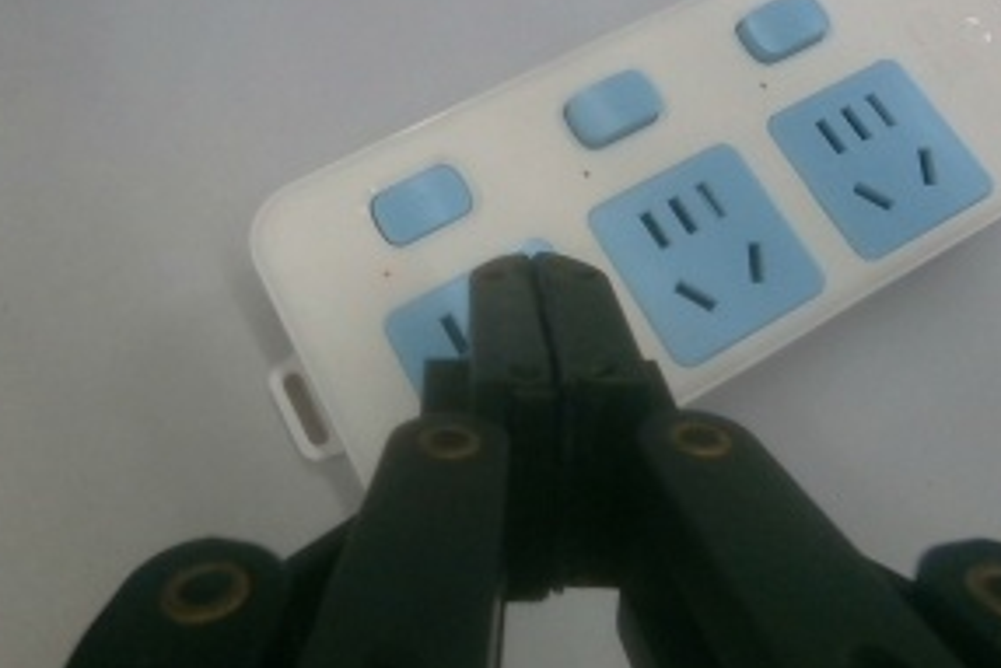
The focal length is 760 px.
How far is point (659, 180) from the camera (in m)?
0.146
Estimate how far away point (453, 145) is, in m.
0.147
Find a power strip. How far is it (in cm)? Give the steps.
Pixel: (782, 138)
Endpoints: (592, 47), (741, 367)
Size in the image = sqrt((741 - 592)^2 + (367 - 47)^2) = 353 px
Real size ≈ 7.0 cm
Depth = focal length * real size / size in the image = 760 * 7.0 / 353 = 15.1 cm
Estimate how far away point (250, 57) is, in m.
0.183
